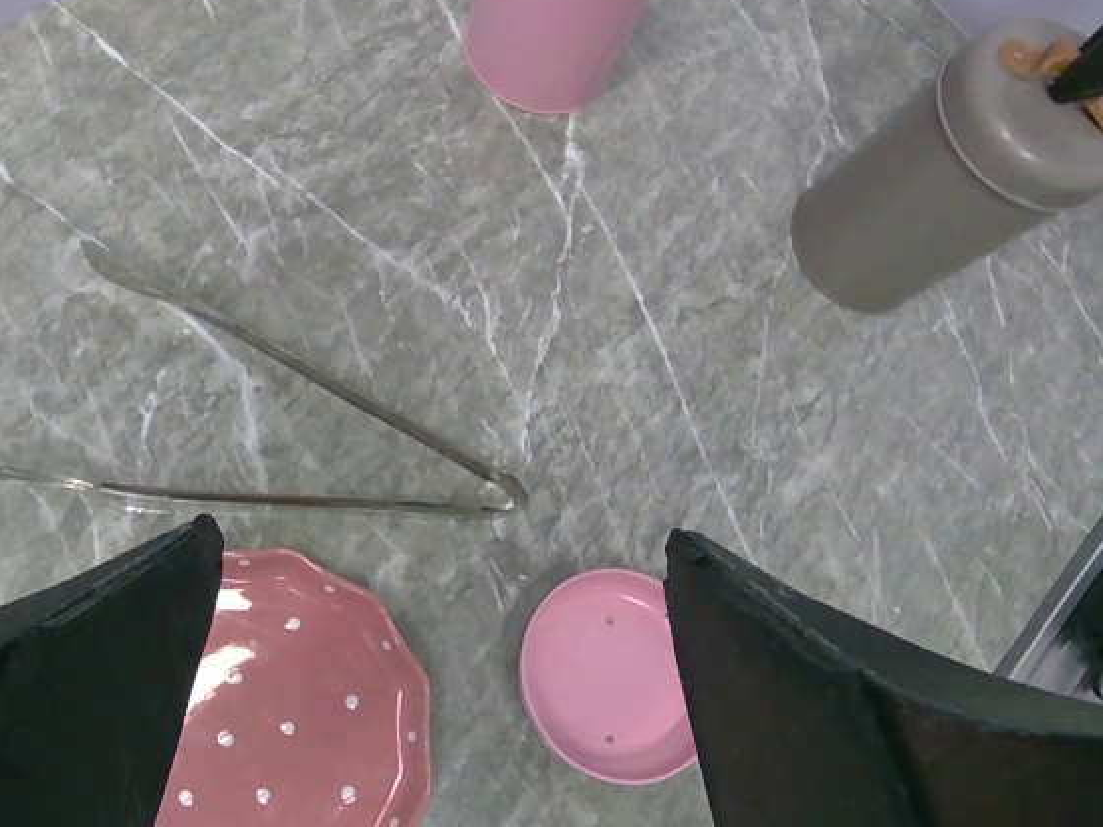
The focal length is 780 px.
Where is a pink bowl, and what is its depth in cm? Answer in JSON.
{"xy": [604, 699], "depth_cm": 42.3}
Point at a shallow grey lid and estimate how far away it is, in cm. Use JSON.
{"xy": [1036, 149], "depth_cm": 39.2}
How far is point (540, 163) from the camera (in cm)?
51.3
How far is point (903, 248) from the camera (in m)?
0.473
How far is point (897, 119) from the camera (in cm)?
45.2
